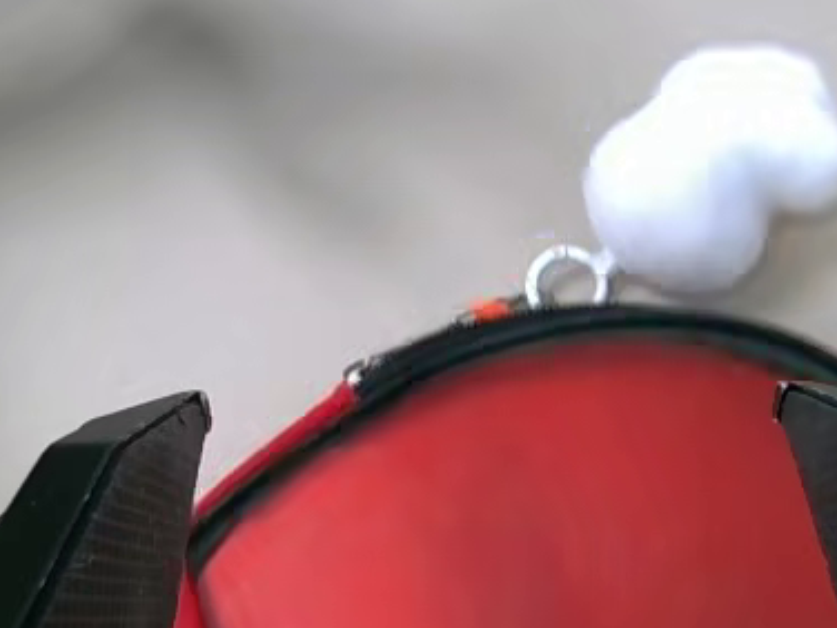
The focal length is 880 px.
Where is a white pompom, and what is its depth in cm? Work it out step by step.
Location: (740, 143)
Edges: (659, 92), (767, 231)
Apparent size = √((767 − 659)² + (231 − 92)²) = 176 px
Physical size ≈ 4.5 cm
Distance from the camera = focal length × physical size / apparent size = 880 × 4.5 / 176 = 22.5 cm
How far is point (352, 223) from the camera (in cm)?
29.2
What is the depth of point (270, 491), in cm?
21.0
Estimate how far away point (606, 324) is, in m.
0.214
